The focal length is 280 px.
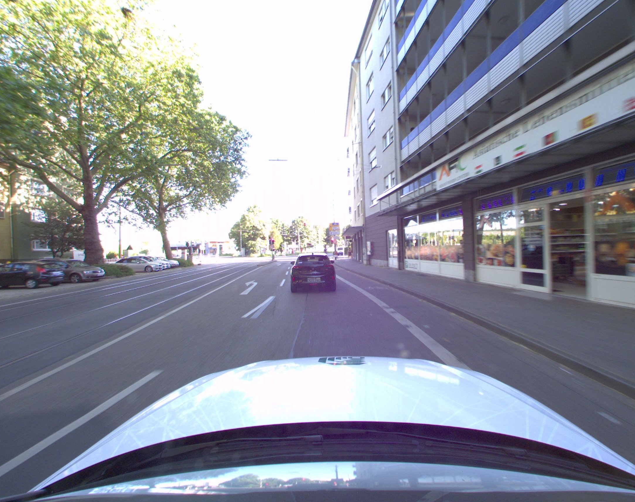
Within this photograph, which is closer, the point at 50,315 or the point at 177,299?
the point at 50,315

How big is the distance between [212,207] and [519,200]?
1378 inches

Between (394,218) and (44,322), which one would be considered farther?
(394,218)

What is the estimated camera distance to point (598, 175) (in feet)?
20.5

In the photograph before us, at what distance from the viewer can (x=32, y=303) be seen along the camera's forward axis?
10524 mm

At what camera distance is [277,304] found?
8358 mm

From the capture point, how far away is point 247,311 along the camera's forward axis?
24.4 ft

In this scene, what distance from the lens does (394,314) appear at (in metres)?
6.51

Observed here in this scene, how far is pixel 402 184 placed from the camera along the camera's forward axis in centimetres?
1236

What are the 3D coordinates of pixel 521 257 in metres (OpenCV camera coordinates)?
(5.92, 0.17, 7.75)

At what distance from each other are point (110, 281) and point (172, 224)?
22.8 m

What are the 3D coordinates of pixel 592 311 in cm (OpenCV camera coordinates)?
(534, 115, 512)

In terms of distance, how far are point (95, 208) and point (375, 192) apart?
70.6 feet

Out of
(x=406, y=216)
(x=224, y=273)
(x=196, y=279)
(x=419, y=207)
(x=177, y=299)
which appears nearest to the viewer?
(x=177, y=299)

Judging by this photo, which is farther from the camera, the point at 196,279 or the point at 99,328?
the point at 196,279

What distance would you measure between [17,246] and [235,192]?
2101 cm

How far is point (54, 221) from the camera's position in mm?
29730

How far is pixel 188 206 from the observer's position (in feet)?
127

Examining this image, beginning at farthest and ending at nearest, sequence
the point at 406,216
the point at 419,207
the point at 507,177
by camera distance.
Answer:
the point at 406,216 > the point at 419,207 > the point at 507,177

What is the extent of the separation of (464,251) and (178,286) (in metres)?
12.5

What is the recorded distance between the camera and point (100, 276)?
66.4 feet

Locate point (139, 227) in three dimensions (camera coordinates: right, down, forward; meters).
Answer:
(-21.65, -2.92, 36.65)

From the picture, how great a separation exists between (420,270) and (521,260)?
21.5ft
